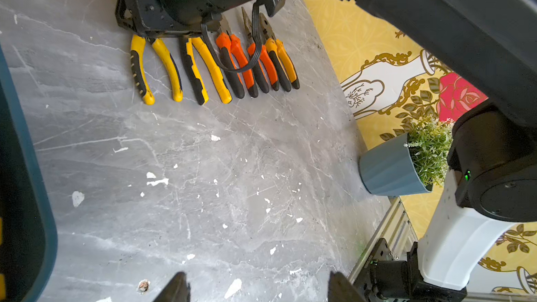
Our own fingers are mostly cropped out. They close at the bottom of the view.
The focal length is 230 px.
**how far do the fingers have to go forward to get to the yellow pliers at pixel (158, 44)**
I'd say 262 mm.

**How far do I need to slide sideways to line up with the yellow pliers at pixel (158, 44)?**
Estimate: 125 mm to the left.

**As viewed from the wrist camera, by how much is the yellow pliers at pixel (158, 44) above or below the gripper's line?**
Estimate: 71 mm up.

